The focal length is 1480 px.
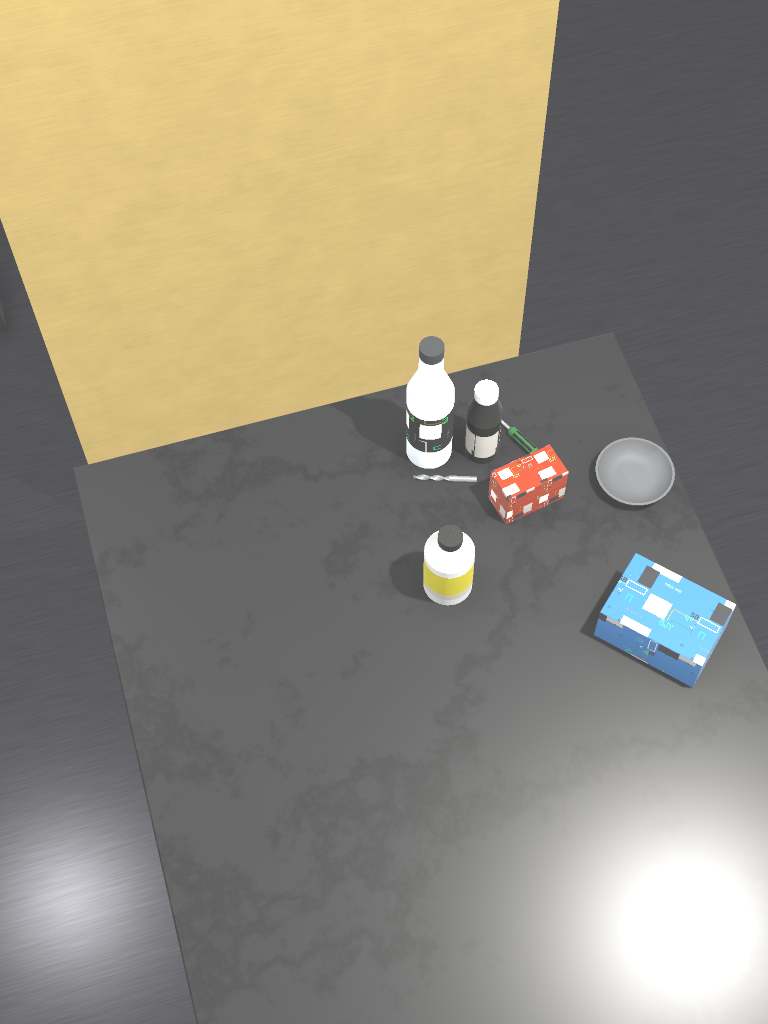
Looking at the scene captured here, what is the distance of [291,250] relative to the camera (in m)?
2.213

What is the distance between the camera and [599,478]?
190.2 cm

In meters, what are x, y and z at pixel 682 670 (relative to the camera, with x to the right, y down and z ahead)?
(0.355, 0.189, 1.764)

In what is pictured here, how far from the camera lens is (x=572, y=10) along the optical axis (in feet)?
11.169

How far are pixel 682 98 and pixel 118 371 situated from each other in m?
1.578

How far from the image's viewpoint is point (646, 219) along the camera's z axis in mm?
3098

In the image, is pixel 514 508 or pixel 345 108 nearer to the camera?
pixel 514 508

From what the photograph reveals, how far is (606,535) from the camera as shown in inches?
74.35

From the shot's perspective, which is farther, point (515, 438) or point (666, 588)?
point (515, 438)

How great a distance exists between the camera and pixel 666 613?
1.761 m

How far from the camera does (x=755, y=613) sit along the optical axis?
8.693 ft

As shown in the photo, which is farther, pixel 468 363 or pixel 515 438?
pixel 468 363

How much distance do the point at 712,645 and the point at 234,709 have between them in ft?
1.877

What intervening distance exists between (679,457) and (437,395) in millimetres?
1121

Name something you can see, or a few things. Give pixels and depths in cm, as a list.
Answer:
- screwdriver (520,439): 194.5 cm
- bowl (635,471): 193.0 cm

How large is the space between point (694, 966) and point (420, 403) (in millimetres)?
723

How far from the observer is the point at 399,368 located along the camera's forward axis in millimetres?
2563

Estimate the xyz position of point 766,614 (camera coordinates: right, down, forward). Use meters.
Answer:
(0.684, 0.183, 2.648)
